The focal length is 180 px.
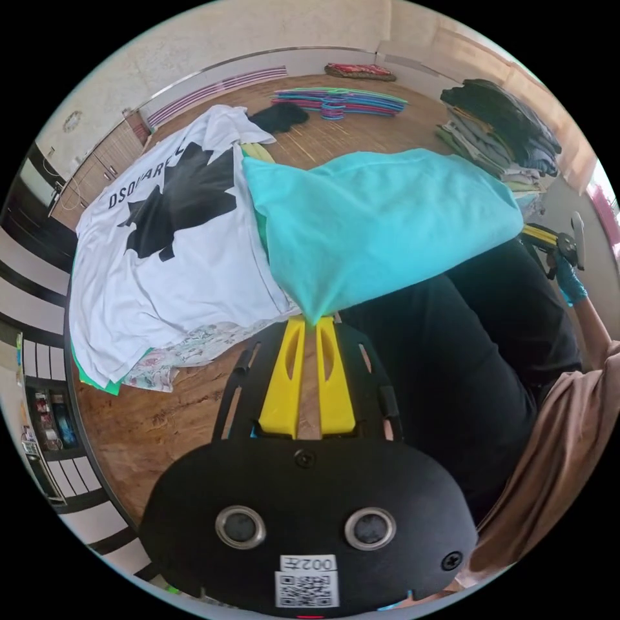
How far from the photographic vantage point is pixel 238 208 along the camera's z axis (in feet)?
0.634

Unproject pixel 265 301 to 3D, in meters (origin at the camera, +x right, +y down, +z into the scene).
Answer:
(-0.066, -0.018, 0.248)

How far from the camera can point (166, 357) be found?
1.199 ft

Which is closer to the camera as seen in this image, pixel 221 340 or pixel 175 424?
pixel 221 340

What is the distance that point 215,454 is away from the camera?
1.73 inches

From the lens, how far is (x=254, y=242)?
19.3cm

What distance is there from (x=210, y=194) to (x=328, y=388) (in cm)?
28.7

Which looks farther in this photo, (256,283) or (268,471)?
(256,283)

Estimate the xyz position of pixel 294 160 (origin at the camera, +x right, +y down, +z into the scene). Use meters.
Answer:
(-0.038, -0.330, 0.307)

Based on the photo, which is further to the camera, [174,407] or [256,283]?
[174,407]

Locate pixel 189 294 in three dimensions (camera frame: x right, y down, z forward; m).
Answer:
(-0.173, -0.029, 0.222)

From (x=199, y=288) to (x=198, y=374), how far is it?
31.74 inches

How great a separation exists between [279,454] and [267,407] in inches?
0.89

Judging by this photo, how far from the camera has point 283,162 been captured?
30.8cm

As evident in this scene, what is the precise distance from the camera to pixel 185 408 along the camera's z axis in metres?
0.761

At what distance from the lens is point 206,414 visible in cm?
75.3

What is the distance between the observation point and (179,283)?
21.1 cm

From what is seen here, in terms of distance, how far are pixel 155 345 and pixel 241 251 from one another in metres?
0.227

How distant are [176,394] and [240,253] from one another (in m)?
1.022

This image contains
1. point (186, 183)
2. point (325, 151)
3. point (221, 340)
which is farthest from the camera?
point (221, 340)

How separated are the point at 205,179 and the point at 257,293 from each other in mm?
218

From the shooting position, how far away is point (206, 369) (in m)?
0.808

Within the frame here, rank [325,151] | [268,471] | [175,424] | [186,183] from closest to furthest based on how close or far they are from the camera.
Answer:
[268,471] < [186,183] < [325,151] < [175,424]
